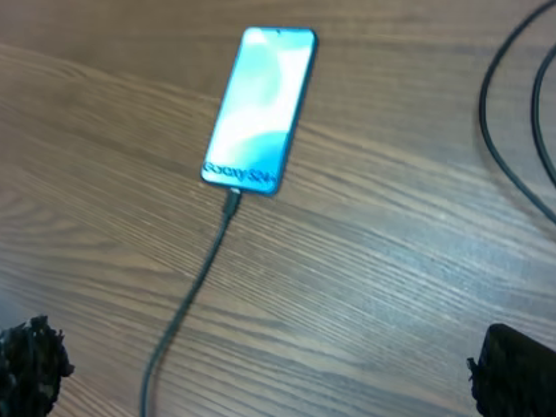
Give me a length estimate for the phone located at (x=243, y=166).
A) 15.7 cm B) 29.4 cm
A) 15.7 cm
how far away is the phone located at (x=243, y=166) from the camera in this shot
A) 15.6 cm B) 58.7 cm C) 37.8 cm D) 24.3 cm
C) 37.8 cm
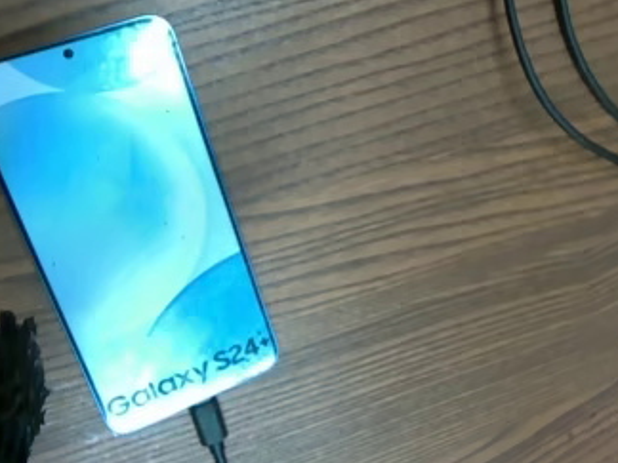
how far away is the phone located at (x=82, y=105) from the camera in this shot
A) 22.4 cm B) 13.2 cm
A) 22.4 cm
